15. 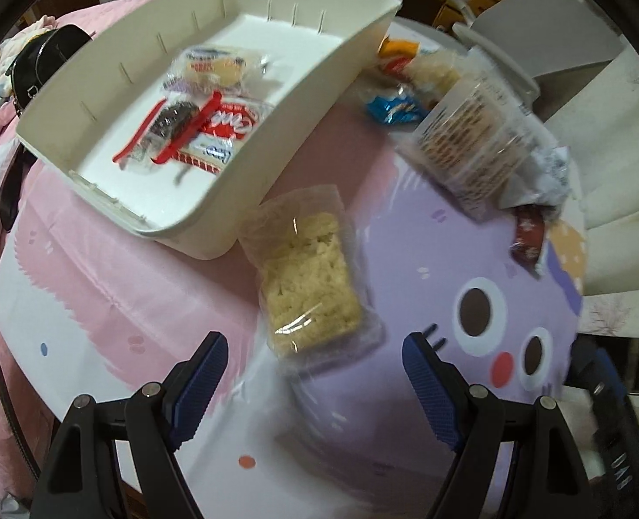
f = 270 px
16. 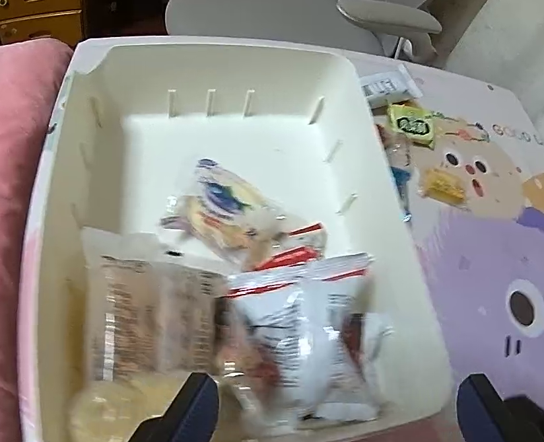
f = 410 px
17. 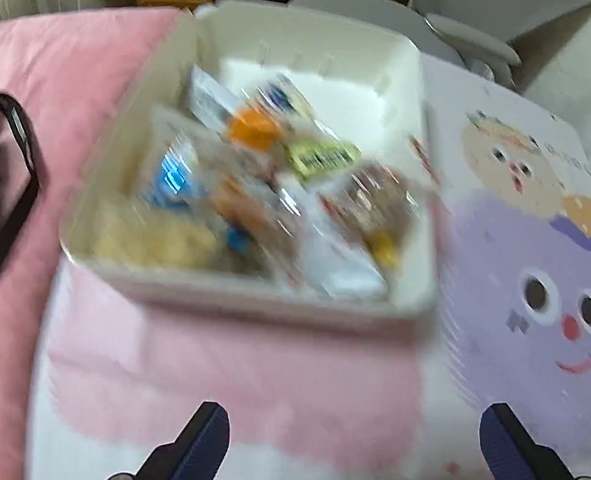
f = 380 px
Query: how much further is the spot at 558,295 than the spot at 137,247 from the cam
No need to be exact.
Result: 14 cm.
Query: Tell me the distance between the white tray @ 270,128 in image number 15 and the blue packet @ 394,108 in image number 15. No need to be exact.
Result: 14 cm.
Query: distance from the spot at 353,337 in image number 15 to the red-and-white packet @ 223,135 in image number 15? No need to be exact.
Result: 18 cm.
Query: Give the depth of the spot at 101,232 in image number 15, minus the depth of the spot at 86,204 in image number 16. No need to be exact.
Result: -16 cm.
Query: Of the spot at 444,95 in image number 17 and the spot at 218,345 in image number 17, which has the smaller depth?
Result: The spot at 218,345 in image number 17.
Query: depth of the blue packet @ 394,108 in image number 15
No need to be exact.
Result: 20 cm.
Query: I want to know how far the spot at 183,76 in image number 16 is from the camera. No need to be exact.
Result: 36 cm.
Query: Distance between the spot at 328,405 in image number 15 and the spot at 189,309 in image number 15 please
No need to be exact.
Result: 12 cm.
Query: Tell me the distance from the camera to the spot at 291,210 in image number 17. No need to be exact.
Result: 28 cm.
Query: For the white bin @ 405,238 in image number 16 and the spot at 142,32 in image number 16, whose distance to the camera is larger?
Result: The spot at 142,32 in image number 16.
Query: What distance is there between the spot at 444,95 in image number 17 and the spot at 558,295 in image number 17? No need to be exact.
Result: 31 cm.
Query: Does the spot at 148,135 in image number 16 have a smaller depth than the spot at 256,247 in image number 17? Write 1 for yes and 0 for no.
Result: 0
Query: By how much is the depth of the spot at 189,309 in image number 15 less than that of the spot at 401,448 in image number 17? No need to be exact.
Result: 10 cm.
